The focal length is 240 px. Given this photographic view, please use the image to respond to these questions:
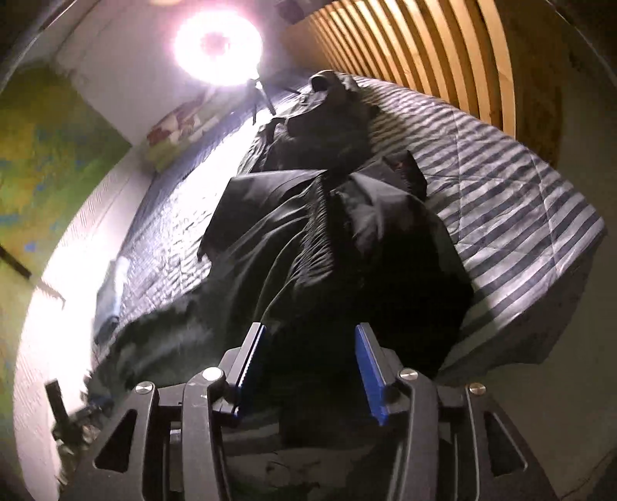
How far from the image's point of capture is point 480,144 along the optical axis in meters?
0.220

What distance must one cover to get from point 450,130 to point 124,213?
1.692 meters

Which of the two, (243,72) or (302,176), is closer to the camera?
(302,176)

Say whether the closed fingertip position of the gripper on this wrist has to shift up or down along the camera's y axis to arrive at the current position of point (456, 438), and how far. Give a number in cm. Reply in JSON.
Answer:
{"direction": "down", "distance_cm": 2.0}

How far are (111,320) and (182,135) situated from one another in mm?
1257

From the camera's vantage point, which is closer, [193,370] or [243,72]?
[193,370]

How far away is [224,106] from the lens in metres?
1.172

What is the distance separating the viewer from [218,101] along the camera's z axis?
3.753 feet

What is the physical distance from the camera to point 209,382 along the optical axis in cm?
6.5

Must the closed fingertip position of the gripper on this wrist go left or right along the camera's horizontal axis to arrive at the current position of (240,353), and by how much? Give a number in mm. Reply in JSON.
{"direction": "left", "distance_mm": 28}

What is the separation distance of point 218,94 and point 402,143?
140.0 centimetres

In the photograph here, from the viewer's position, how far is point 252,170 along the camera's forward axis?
372 mm

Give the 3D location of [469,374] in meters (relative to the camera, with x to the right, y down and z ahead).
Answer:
(0.124, 0.084, 0.138)

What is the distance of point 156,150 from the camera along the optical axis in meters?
1.266

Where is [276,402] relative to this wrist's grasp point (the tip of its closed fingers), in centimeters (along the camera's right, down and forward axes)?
(-3.1, 9.4, 6.9)

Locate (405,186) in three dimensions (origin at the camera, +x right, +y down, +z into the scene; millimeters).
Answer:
(102, -83, 223)

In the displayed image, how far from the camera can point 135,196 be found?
131.4cm

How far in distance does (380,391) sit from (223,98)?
161.8 centimetres

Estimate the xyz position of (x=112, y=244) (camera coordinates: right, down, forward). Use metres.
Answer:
(-1.134, -0.128, 1.026)

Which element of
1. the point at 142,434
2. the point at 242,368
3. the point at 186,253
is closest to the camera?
the point at 142,434

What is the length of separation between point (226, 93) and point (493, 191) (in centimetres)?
153.3

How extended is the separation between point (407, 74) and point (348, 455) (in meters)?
0.600

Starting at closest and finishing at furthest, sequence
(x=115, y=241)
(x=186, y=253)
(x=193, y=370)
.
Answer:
(x=193, y=370) → (x=186, y=253) → (x=115, y=241)

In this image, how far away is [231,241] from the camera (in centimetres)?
30.4

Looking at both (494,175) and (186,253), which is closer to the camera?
(494,175)

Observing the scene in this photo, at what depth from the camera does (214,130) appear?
1.134 m

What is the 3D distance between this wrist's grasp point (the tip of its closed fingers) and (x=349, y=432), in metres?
0.110
